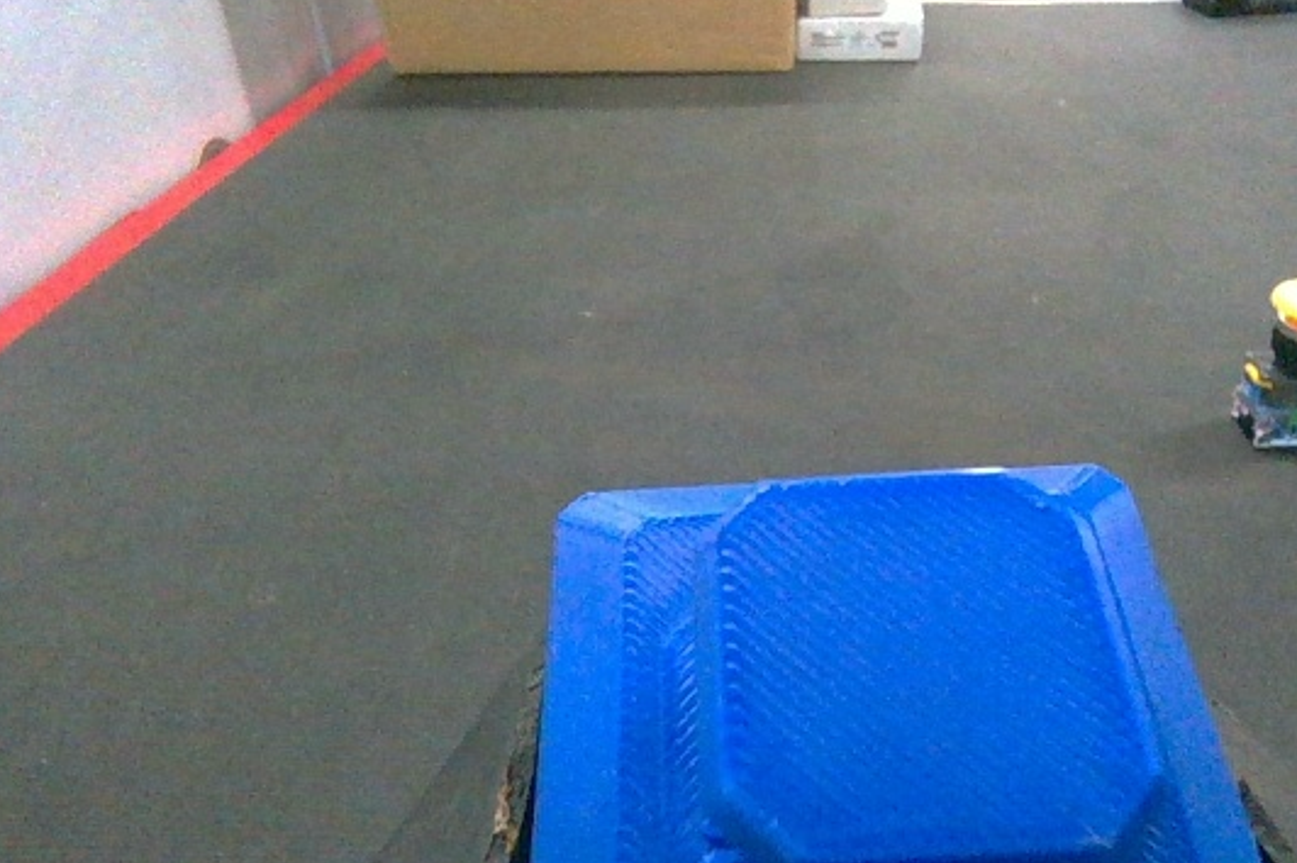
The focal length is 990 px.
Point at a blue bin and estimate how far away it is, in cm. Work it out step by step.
Pixel: (878, 725)
Endpoints: (542, 722), (1210, 722)
Apparent size = 1210 − 542 = 668 px
Actual size ≈ 4.6 cm
Distance = focal length × actual size / apparent size = 990 × 4.6 / 668 = 6.8 cm
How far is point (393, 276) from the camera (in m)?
0.693
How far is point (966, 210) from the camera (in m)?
0.754
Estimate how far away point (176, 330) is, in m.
0.642
